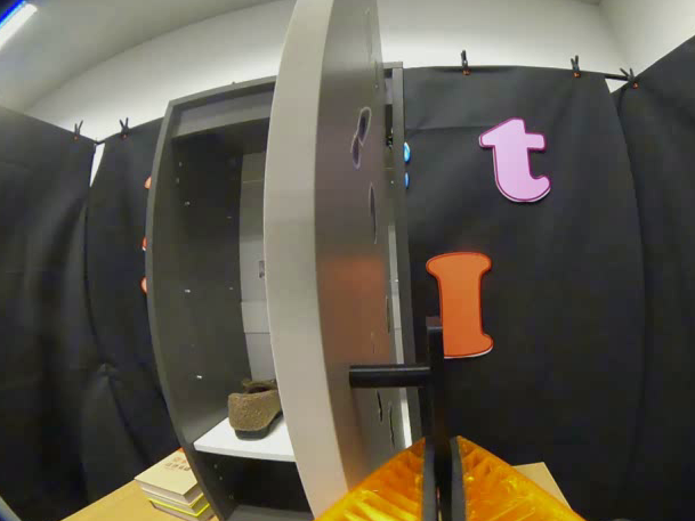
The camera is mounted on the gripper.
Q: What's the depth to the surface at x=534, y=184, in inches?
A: It's 33.7 in away.
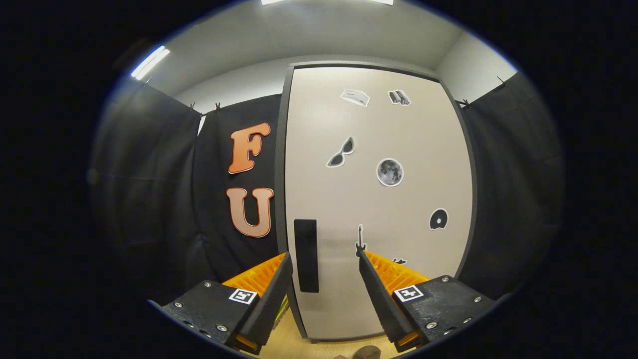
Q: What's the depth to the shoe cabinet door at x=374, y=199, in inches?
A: It's 9.1 in away.
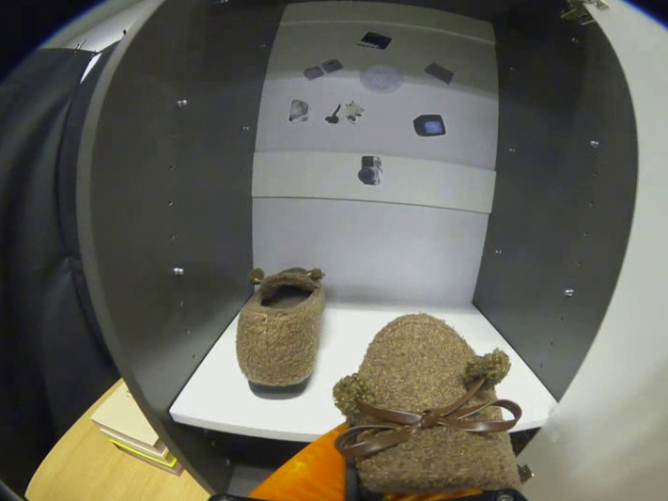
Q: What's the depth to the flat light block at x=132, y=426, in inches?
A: It's 13.1 in away.
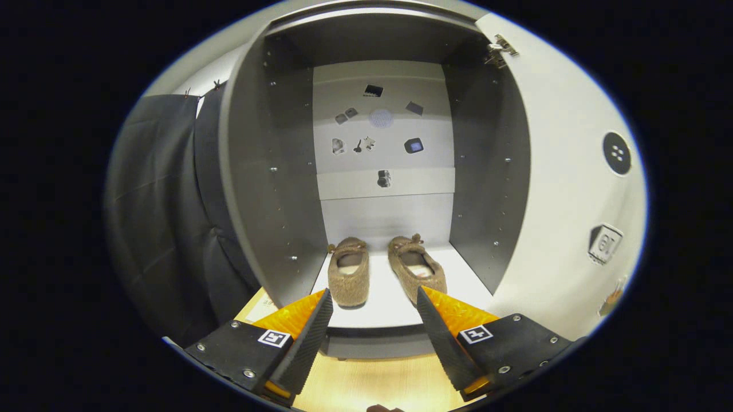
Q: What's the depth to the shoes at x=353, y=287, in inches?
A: It's 10.5 in away.
